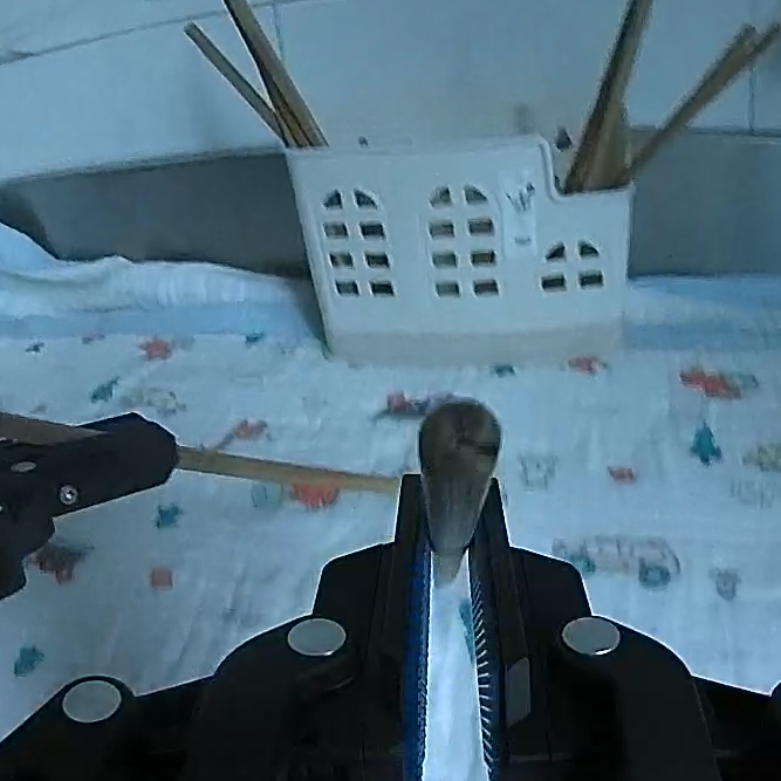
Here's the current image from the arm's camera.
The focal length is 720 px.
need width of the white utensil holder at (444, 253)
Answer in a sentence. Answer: My estimate is 186 millimetres.
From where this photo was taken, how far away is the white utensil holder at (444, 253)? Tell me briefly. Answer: 404 millimetres.
